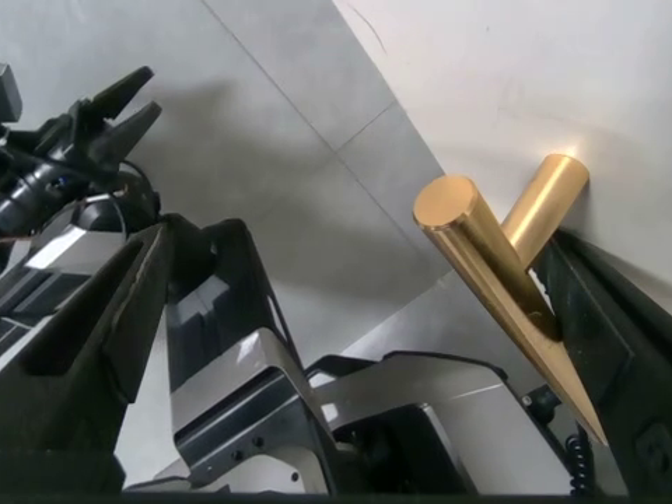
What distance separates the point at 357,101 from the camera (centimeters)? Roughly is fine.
I'd estimate 63 cm.

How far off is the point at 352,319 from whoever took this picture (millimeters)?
The camera is 945 mm from the point at 352,319.

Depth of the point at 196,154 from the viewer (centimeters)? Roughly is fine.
Approximately 63 cm.

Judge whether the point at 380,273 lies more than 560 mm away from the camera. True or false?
True.

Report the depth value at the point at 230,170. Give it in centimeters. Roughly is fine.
About 66 cm from the camera.

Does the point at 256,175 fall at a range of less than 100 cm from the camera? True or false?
True.

